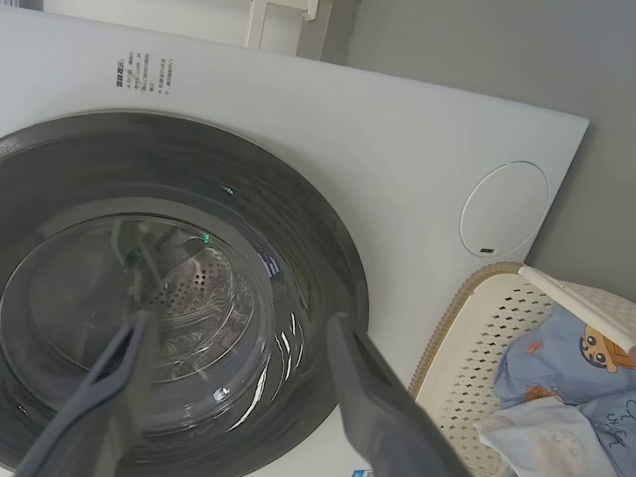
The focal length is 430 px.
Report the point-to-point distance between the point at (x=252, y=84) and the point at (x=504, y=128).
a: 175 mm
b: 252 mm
b: 252 mm
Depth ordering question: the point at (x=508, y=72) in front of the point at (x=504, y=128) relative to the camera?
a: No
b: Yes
a: No
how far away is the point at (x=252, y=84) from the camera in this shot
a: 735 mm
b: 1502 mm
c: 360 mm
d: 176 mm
c: 360 mm
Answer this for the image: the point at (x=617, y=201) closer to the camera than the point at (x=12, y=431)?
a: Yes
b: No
b: No
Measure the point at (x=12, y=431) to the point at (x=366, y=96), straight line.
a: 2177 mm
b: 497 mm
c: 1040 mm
b: 497 mm
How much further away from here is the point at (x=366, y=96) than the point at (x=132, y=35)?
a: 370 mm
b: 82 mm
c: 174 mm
b: 82 mm
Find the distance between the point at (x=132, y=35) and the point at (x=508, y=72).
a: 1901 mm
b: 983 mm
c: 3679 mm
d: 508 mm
d: 508 mm
